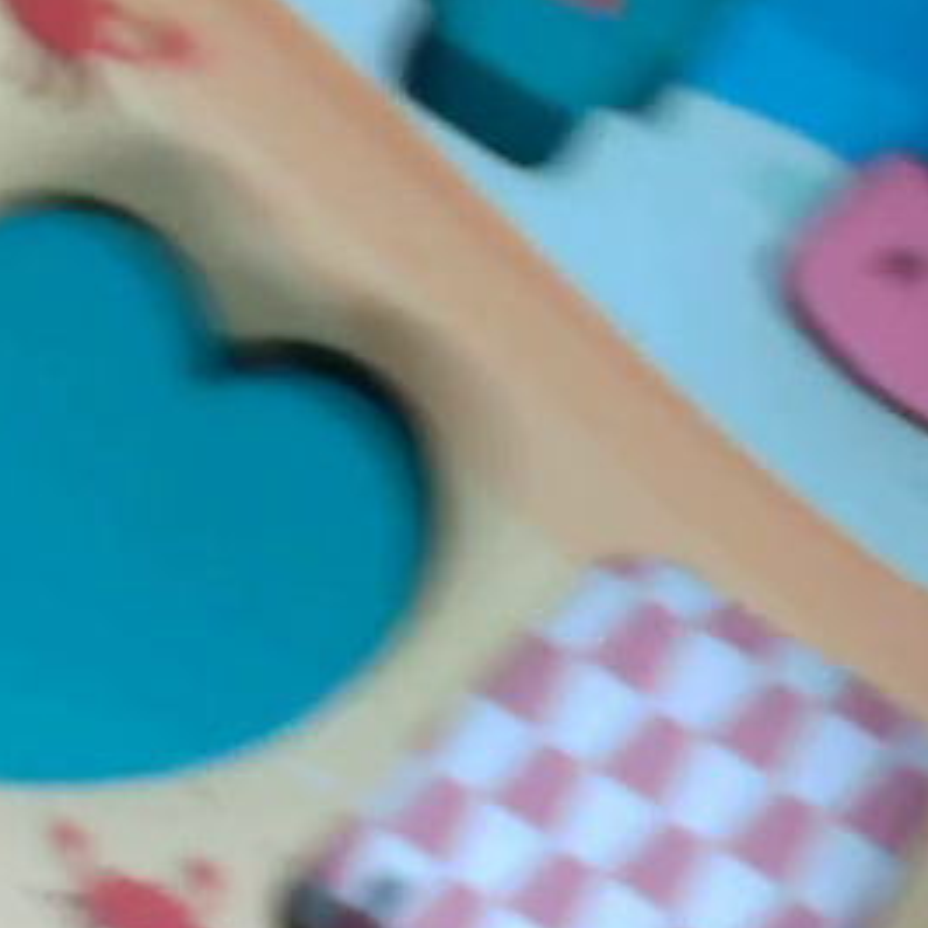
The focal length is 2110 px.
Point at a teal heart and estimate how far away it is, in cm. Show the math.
Location: (145, 537)
Edges: (98, 209), (181, 763)
Size in pixels = sqrt((181 - 98)**2 + (763 - 209)**2) = 560 px
Physical size ~ 2.6 cm
Distance from the camera = focal length * physical size / size in pixels = 2110 * 2.6 / 560 = 9.8 cm
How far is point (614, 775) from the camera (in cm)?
10.4
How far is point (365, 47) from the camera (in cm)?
9.6
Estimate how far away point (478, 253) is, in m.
0.097
